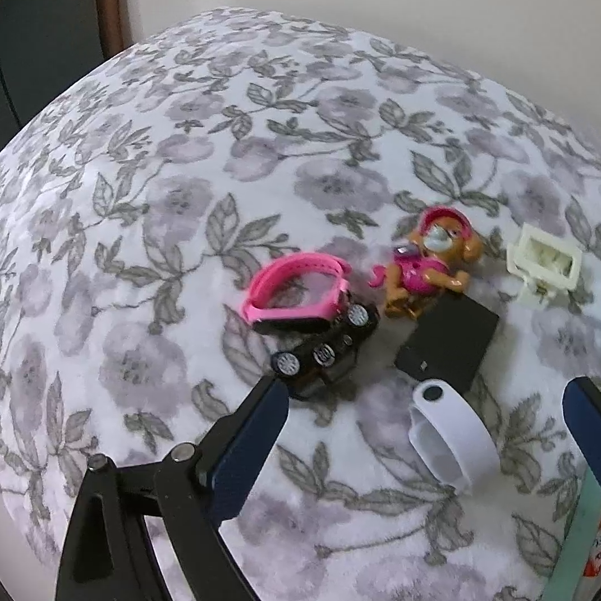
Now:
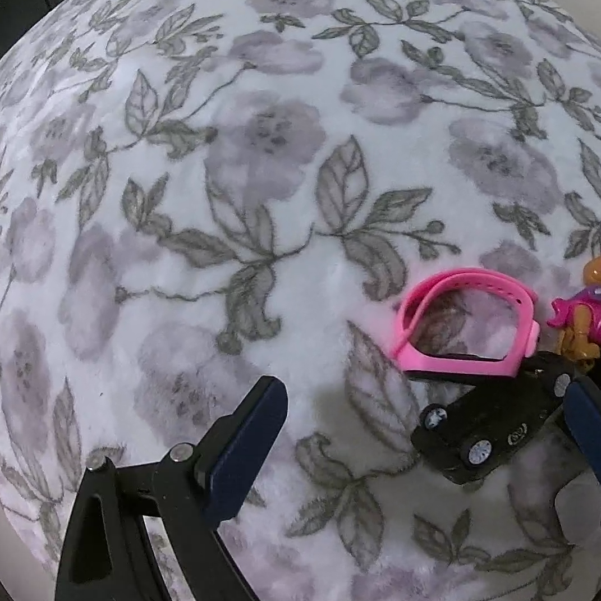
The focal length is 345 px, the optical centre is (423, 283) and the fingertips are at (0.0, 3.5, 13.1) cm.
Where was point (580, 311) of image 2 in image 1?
[390, 268]
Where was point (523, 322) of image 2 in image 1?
[335, 282]
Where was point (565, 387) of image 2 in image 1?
[364, 318]
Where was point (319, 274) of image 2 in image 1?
[208, 279]
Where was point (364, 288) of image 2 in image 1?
[234, 283]
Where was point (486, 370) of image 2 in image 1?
[300, 314]
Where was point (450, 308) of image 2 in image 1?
[291, 287]
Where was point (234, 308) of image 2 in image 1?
[159, 307]
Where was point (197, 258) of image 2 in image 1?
[138, 282]
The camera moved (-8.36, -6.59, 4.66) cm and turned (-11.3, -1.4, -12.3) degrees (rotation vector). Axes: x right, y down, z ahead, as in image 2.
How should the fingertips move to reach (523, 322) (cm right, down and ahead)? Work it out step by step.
In image 1: (335, 282)
Lens distortion: small
Corrected for the turn = (335, 282) rotated by (11.3, 1.4, 12.3) degrees = (351, 195)
Parallax in x = 351 - 523 = -172 px
Pixels from centre = 351 - 423 = -72 px
Depth = (focal length * move right - pixels from centre * move ahead) / parallax = (345 * (-8.36) - (-72) * 4.66) / (-172) = (-2884.2 - (-335.52)) / (-172) = -2548.68 / (-172) = 14.8 cm
Right of the camera = (x - centre x) * depth / focal length = (523 - 423) * 14.8 / 345 = 4.3 cm
Down from the camera = (y - centre y) * depth / focal length = (322 - 283) * 14.8 / 345 = 1.7 cm
From the fingertips = (right, down, depth) - fingertips = (4.3, 1.7, 14.8) - (0.0, 3.5, 13.1) = (4.3, -1.8, 1.7) cm
Would closing now pinch that exact spot? no
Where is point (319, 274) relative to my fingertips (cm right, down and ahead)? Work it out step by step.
In image 1: (208, 279)
Lens distortion: too large to triangulate
Depth ≈ 14.3 cm
Right of the camera = (x - centre x) * depth / focal length = (319 - 423) * 14.3 / 345 = -4.3 cm
Down from the camera = (y - centre y) * depth / focal length = (274 - 283) * 14.3 / 345 = -0.4 cm
From the fingertips = (right, down, depth) - fingertips = (-4.3, -0.4, 14.3) - (0.0, 3.5, 13.1) = (-4.3, -3.9, 1.2) cm
Would closing now pinch that exact spot? no
